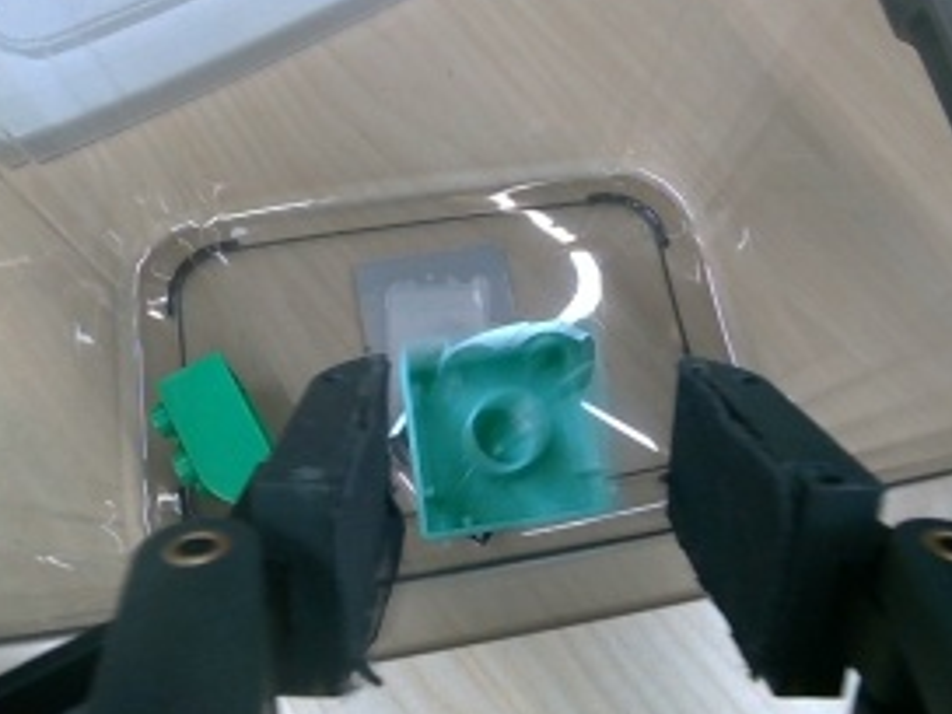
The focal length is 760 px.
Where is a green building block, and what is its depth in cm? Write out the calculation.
Position in the image: (204, 414)
Opposite edges: (176, 449), (254, 410)
Size in pixels = sqrt((254 - 176)^2 + (449 - 410)^2) = 87 px
Real size ≈ 2.3 cm
Depth = focal length * real size / size in pixels = 760 * 2.3 / 87 = 20.1 cm
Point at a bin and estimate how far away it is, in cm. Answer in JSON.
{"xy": [775, 159], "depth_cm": 28.4}
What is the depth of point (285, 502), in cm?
7.0
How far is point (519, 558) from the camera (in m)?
0.11
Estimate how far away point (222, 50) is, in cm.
27.4
